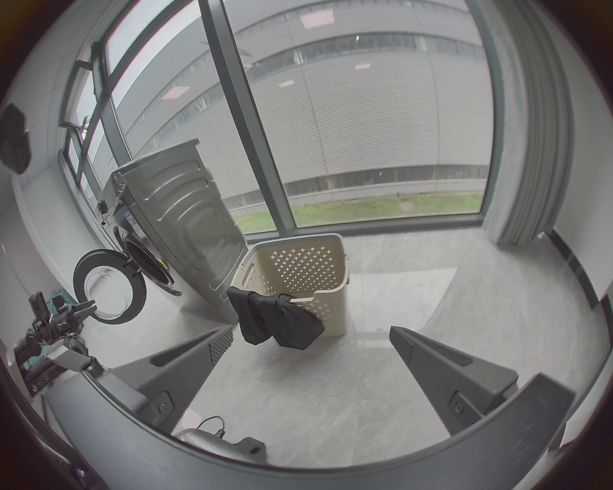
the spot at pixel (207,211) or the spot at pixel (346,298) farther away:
spot at pixel (207,211)
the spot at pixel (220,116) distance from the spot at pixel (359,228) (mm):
1153
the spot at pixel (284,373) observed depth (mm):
556
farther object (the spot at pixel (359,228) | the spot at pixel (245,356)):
spot at pixel (359,228)
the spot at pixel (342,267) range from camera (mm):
665
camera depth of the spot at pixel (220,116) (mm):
785
